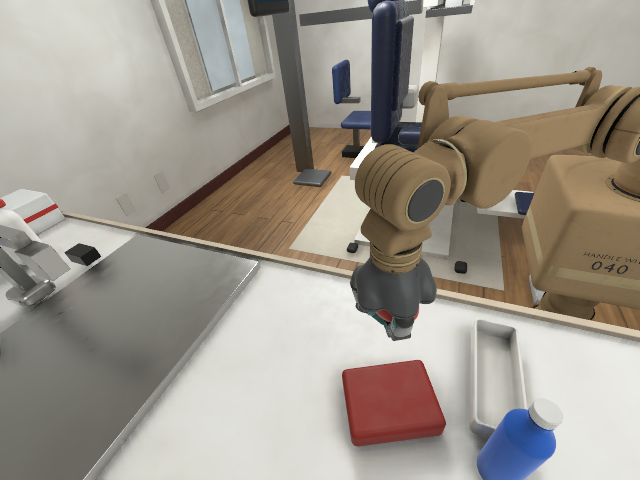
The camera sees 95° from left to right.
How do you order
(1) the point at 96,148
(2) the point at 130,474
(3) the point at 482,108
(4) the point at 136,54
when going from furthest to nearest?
(3) the point at 482,108 > (4) the point at 136,54 > (1) the point at 96,148 > (2) the point at 130,474

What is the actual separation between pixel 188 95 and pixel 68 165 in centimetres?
124.6

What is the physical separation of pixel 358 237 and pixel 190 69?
7.543 ft

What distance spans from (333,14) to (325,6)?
1.214 m

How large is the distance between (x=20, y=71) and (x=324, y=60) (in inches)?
134.99

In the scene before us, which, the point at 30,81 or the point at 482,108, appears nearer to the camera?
the point at 30,81

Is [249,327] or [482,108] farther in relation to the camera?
[482,108]

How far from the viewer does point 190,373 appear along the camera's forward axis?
64.5 cm

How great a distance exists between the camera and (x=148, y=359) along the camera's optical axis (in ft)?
2.147

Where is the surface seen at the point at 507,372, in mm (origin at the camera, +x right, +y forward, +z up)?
(367, 576, -259)

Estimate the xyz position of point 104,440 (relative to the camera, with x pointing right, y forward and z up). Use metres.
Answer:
(-0.390, 0.532, -0.363)

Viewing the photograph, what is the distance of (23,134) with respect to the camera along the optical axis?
1.812m

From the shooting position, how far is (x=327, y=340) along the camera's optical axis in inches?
26.61

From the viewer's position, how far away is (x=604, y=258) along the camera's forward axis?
28.47 inches

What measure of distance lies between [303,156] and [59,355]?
301.9 centimetres

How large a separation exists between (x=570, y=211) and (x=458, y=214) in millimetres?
1955

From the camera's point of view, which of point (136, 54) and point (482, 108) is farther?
point (482, 108)

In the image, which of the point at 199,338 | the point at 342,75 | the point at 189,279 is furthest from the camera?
the point at 342,75

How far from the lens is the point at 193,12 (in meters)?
2.741

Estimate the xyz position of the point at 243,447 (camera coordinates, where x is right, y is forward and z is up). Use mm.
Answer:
(-136, 524, -370)

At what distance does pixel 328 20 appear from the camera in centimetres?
293.2

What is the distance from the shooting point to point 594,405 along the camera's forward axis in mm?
521

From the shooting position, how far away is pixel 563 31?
10.264 ft
